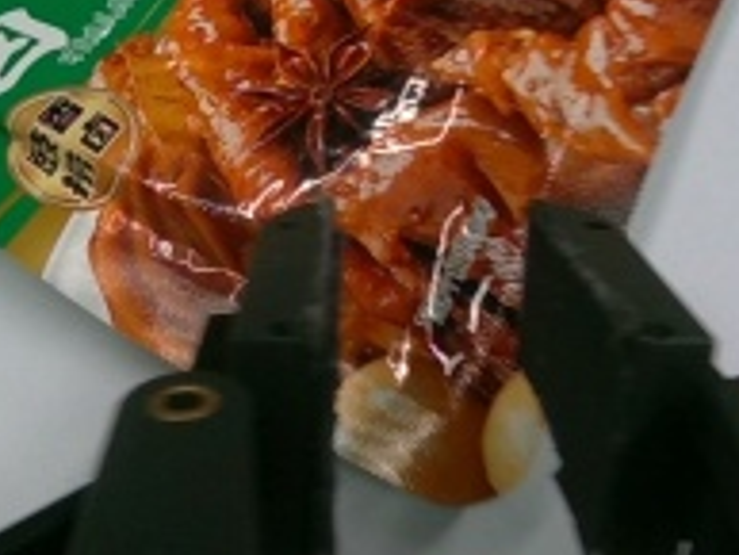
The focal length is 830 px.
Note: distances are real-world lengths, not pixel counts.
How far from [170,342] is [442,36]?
77 millimetres

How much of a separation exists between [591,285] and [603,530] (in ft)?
0.078

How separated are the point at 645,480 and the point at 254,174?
0.286 feet

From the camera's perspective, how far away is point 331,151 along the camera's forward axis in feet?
0.478

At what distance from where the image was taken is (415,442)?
12.4 centimetres

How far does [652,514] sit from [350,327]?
2.40 inches

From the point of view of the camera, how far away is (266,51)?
159mm

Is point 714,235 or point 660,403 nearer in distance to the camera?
point 660,403

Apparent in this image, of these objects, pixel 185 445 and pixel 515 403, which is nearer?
pixel 185 445

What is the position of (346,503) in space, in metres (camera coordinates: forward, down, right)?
(0.131, 0.035, -0.004)

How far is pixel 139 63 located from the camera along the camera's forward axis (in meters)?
0.158

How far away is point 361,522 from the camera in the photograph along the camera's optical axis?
0.424 ft

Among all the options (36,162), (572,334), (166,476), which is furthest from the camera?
(36,162)

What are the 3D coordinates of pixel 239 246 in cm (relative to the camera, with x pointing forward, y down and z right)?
(13.8, -0.5, -2.2)

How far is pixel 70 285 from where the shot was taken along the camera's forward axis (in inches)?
5.57

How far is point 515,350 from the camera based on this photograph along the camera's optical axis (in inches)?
5.17

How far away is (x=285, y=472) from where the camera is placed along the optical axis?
78 millimetres

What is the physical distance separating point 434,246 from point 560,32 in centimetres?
5.5

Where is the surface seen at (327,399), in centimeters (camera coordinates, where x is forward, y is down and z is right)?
(7.9, 1.1, -0.4)

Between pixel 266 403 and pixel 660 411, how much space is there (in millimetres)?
36

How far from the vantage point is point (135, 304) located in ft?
0.455

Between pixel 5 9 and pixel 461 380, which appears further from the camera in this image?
pixel 5 9

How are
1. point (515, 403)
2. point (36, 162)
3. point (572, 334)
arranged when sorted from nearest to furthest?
point (572, 334) < point (515, 403) < point (36, 162)
